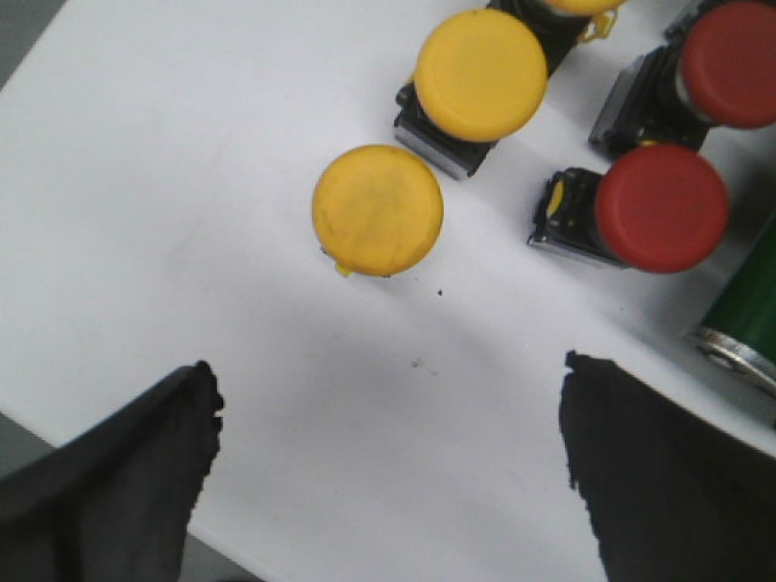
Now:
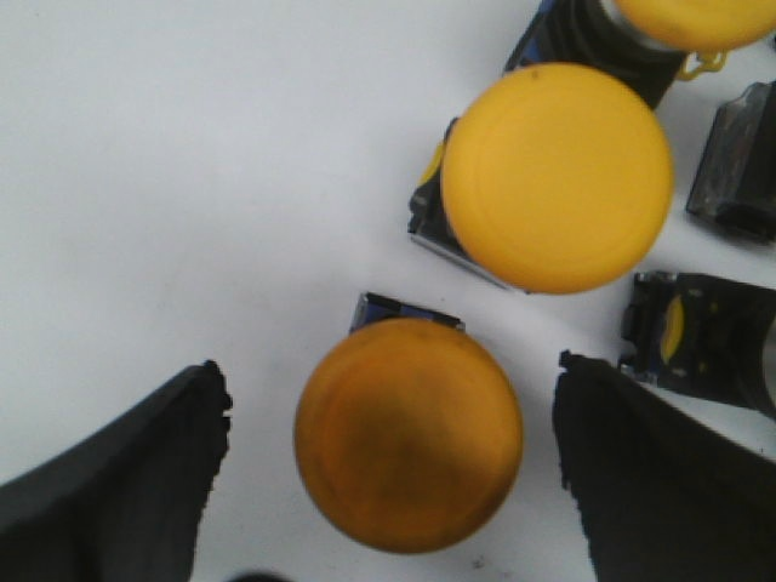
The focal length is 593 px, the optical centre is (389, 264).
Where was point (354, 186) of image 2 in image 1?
[360, 94]
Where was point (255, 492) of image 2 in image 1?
[267, 297]
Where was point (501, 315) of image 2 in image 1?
[452, 198]
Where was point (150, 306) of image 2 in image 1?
[209, 160]
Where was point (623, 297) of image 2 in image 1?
[537, 196]
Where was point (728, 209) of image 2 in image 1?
[610, 136]
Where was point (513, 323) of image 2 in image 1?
[459, 204]
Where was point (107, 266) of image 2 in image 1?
[182, 128]
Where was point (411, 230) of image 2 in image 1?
[396, 124]
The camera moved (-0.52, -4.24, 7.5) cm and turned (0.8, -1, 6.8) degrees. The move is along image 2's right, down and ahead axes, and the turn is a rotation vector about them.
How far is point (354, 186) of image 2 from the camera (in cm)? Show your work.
In image 1: (360, 94)
Lens distortion: small
Corrected for the turn = (360, 94) rotated by (-0.8, 1, -6.8) degrees = (351, 107)
Parallax in y = 107 - 186 = -79 px
Pixels from centre = 107 - 264 = -157 px
Depth = (focal length * move down - pixels from centre * move ahead) / parallax = (593 * (-4.24) - (-157) * 7.5) / (-79) = (-2514.32 - (-1177.5)) / (-79) = -1336.82 / (-79) = 16.9 cm
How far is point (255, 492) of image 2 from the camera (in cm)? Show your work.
In image 1: (267, 297)
Lens distortion: small
Corrected for the turn = (267, 297) rotated by (-0.8, 1, -6.8) degrees = (283, 319)
Parallax in y = 319 - 492 = -173 px
Pixels from centre = 319 - 264 = 55 px
Depth = (focal length * move down - pixels from centre * move ahead) / parallax = (593 * (-4.24) - 55 * 7.5) / (-173) = (-2514.32 - 412.5) / (-173) = -2926.82 / (-173) = 16.9 cm
